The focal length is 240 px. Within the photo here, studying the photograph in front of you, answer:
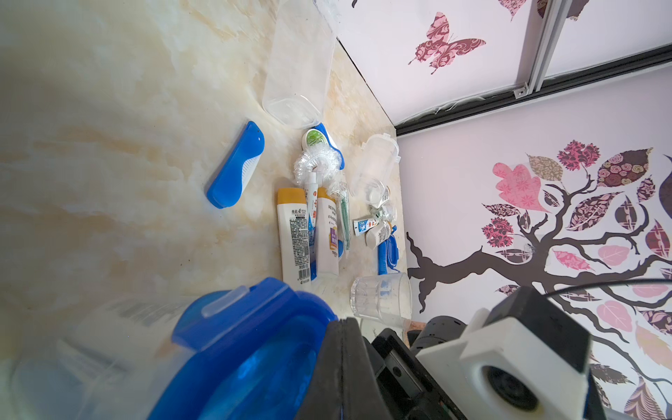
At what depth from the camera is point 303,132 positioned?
0.35m

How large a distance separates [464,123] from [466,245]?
1.309 feet

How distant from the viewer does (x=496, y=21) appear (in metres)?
0.55

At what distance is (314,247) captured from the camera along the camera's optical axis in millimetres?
321

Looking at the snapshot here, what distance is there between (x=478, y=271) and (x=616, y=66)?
65.1 centimetres

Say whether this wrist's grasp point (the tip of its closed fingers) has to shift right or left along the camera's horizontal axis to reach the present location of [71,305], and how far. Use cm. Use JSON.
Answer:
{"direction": "left", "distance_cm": 15.1}

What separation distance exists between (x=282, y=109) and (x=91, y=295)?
217 millimetres

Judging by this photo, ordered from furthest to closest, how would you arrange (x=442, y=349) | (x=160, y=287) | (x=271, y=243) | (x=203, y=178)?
(x=271, y=243)
(x=203, y=178)
(x=160, y=287)
(x=442, y=349)

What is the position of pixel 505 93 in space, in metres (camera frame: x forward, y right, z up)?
(0.767, 0.545, 0.330)

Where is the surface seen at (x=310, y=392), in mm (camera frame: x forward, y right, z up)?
(61, -7, -46)

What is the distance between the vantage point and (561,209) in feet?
2.18

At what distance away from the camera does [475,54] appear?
2.086 feet

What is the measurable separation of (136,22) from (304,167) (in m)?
0.19

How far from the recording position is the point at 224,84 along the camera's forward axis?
238 millimetres

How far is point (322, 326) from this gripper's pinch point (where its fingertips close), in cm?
1.8

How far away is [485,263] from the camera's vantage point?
2.415ft

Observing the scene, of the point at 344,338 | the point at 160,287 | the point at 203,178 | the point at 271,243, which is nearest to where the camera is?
the point at 344,338

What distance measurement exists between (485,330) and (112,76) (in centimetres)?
26.5

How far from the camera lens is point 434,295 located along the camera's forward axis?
79.5cm

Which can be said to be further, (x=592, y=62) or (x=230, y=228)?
(x=592, y=62)

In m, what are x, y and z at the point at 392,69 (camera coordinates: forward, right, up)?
(0.663, 0.152, 0.348)

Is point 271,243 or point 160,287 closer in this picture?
point 160,287

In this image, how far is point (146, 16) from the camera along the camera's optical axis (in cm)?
18.3

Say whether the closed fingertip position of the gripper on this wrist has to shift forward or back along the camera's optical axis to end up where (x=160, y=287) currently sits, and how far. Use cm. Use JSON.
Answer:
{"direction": "forward", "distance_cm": 7.5}

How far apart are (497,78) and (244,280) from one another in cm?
87.0

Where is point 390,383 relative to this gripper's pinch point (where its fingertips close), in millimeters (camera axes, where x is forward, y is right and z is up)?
(58, 33, -61)

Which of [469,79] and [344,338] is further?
[469,79]
